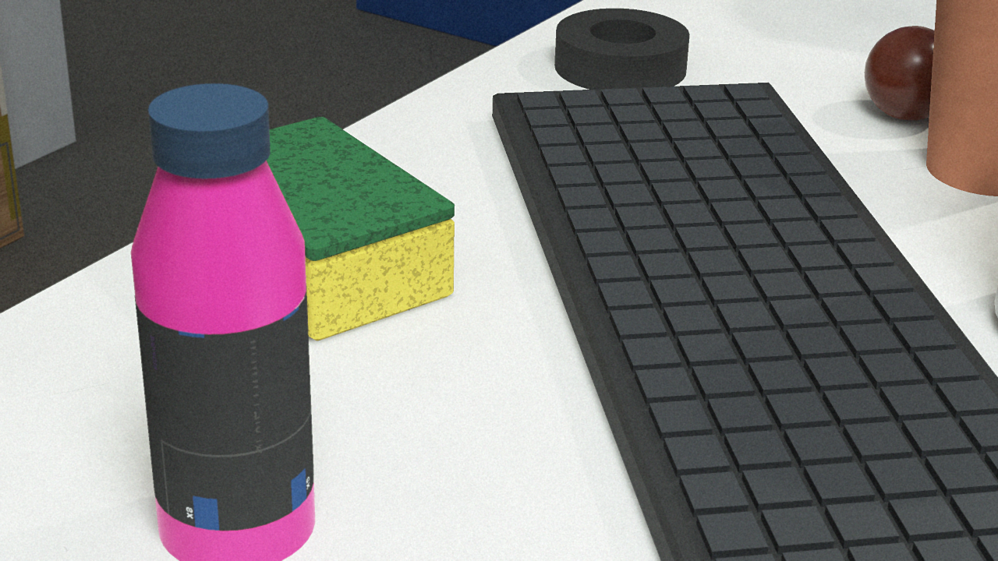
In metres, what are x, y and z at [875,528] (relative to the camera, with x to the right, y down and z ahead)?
(0.106, 0.070, 0.454)

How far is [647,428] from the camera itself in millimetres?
500

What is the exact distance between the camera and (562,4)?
286.9 centimetres

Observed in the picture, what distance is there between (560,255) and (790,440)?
0.137 meters

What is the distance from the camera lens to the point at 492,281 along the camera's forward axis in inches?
23.81

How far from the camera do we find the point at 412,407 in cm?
53.1

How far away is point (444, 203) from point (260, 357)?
16.3 cm

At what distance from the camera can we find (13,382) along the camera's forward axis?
0.538 metres

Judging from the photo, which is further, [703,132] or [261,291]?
[703,132]

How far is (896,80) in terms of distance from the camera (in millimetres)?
720

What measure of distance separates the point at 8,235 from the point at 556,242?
1.823m

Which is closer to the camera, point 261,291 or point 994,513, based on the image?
point 261,291

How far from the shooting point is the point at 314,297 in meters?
0.554

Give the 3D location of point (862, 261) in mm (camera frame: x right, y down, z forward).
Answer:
(133, -7, 590)

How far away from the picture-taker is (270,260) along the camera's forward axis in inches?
16.40

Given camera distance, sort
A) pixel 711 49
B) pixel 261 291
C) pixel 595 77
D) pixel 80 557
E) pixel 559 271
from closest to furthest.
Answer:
pixel 261 291 < pixel 80 557 < pixel 559 271 < pixel 595 77 < pixel 711 49

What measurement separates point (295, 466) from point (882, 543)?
165 millimetres
